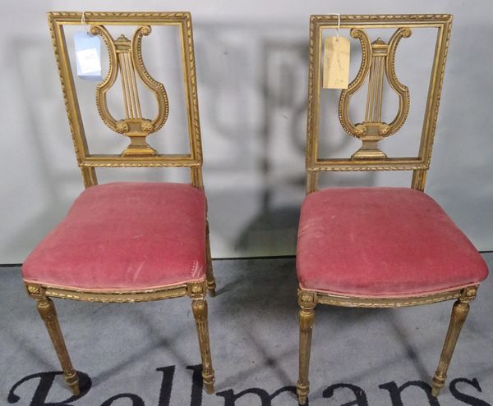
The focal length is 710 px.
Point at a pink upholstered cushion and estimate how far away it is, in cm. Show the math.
Location: (382, 244)
Edge pixels: (298, 234), (481, 257)
Size in pixels = √((481 − 298)² + (257 − 234)²) = 184 px
Actual size ≈ 42.1 cm
Depth = focal length × actual size / size in pixels = 710 × 42.1 / 184 = 162.5 cm
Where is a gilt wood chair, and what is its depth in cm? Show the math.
Location: (127, 212)
Edge pixels: (78, 393), (131, 15)
Size in pixels = √((131 − 78)² + (393 − 15)²) = 382 px
Actual size ≈ 91.2 cm
Depth = focal length × actual size / size in pixels = 710 × 91.2 / 382 = 169.5 cm
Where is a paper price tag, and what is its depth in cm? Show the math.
Location: (336, 62)
Edge pixels: (335, 88), (337, 37)
Size in pixels = √((337 − 335)² + (88 − 37)²) = 51 px
Actual size ≈ 12.1 cm
Depth = focal length × actual size / size in pixels = 710 × 12.1 / 51 = 168.5 cm
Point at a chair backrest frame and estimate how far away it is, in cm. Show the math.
Location: (430, 107)
Edge pixels: (353, 170), (398, 15)
Size in pixels = √((398 − 353)² + (170 − 15)²) = 161 px
Actual size ≈ 39.9 cm
Depth = focal length × actual size / size in pixels = 710 × 39.9 / 161 = 176.0 cm
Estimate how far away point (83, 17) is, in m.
1.71
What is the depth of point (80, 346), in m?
1.98
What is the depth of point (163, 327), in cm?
204.0
